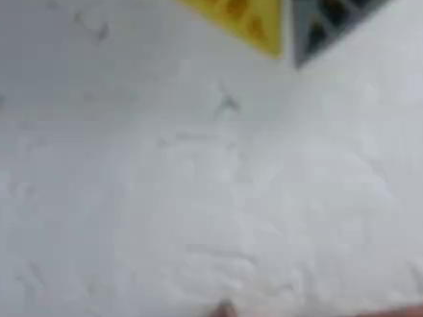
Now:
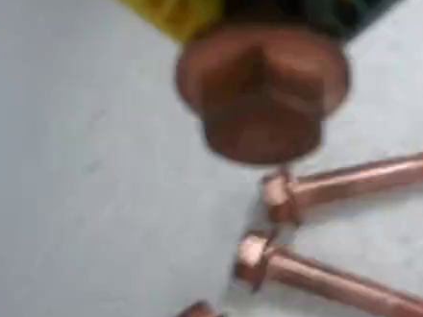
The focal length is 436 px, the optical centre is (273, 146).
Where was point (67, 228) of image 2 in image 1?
out of view
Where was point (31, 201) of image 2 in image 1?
out of view
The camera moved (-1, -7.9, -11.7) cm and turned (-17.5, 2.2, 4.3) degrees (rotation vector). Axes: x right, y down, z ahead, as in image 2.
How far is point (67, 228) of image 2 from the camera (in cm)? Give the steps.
In image 1: out of view, so can't triangulate
Depth by eye ≈ 27.9 cm
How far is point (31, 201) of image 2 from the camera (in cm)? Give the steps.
In image 1: out of view, so can't triangulate
Depth by eye ≈ 27.9 cm
